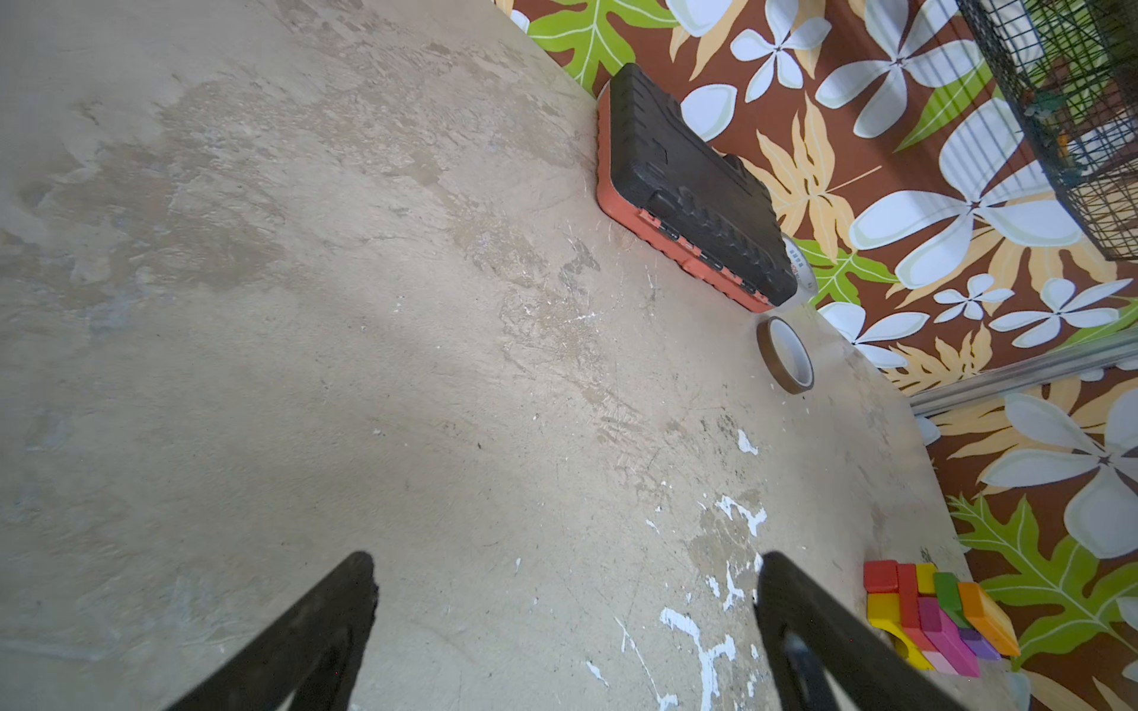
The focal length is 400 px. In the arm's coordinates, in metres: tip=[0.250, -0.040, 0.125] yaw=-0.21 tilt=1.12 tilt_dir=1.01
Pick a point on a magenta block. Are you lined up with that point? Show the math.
Magenta block: pixel (938, 628)
Going straight down, the gripper lands at: (408, 597)
Error right in the image ≈ 0.436 m
Error up in the image ≈ -0.023 m
Image right, in the arm's axes = (cos(yaw), sin(yaw)) = (cos(-0.21), sin(-0.21)) = (0.978, -0.208)
Image up, in the arm's axes = (-sin(yaw), cos(yaw)) = (0.208, 0.978)
Move = error right * image right + error up * image up = 0.436 * (0.978, -0.208) + (-0.023) * (0.208, 0.978) = (0.422, -0.113) m
New position = tip + move = (0.250, -0.040) + (0.422, -0.113) = (0.672, -0.153) m
Distance to move = sqrt(0.422^2 + (-0.113)^2) = 0.437 m
Lined up (within 0.02 m)? 0.437 >= 0.02, so no
